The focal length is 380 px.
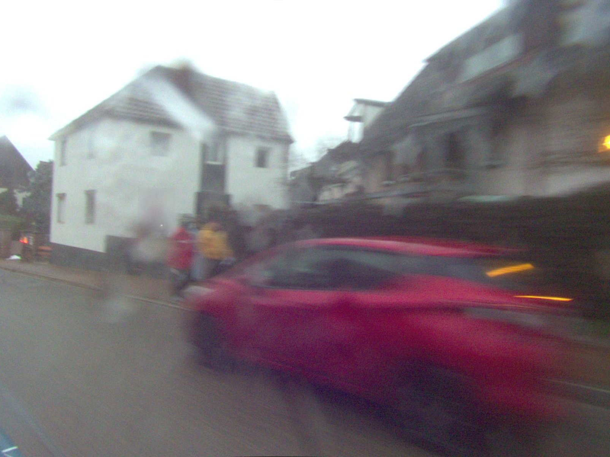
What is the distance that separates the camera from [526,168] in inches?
336

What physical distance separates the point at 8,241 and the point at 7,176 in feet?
69.6

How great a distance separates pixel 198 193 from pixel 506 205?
11780mm

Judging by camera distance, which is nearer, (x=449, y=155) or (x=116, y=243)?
(x=449, y=155)

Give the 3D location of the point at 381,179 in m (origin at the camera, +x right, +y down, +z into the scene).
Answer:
(2.78, -1.78, 14.24)

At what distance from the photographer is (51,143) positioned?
17.3 metres

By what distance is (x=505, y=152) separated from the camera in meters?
9.09

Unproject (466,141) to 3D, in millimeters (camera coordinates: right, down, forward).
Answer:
(4264, -2243, 10407)

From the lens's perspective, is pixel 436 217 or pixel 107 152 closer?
pixel 436 217

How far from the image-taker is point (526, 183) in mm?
8533

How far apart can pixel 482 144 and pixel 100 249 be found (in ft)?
41.3

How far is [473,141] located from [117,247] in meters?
11.8

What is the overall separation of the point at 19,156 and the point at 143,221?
30263 mm

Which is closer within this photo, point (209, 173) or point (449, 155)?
point (449, 155)

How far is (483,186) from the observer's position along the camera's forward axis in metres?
9.58

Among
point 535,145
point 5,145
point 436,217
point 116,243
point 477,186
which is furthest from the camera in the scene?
point 5,145

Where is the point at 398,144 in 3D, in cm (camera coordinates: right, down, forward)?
(227, -202, 952)

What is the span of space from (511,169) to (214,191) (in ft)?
34.2

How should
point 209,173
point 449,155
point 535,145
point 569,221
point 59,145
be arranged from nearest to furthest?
point 569,221 < point 535,145 < point 449,155 < point 209,173 < point 59,145

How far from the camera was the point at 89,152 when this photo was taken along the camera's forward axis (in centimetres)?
1451

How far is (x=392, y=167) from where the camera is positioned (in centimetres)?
1400

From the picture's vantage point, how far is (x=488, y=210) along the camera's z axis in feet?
18.6

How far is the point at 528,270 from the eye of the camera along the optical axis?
307 cm
